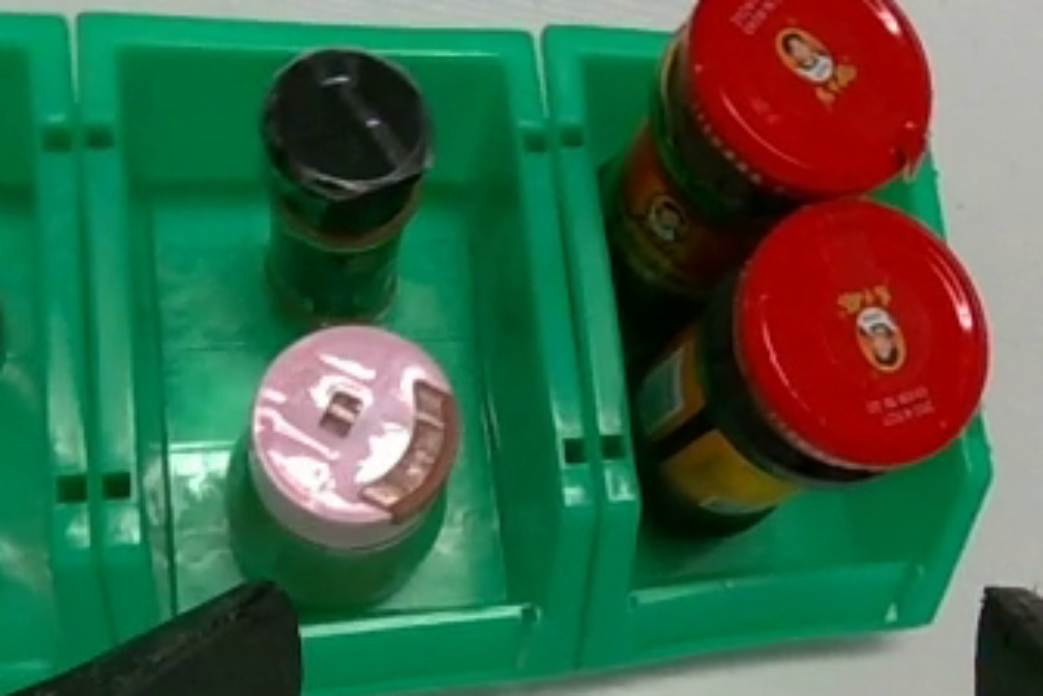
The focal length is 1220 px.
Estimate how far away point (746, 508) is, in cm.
35.6
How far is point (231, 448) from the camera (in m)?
0.37
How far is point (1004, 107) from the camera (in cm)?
48.9
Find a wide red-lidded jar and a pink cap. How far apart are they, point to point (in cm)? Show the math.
Wide red-lidded jar: at (833, 368), depth ≈ 28.0 cm
Pink cap: at (358, 408), depth ≈ 27.6 cm
Offset across the image ≈ 10.8 cm
Depth offset = 28.0 − 27.6 = 0.4 cm
Total distance = √(offset across the image² + depth offset²) = √(10.8² + 0.4²) = 10.8 cm
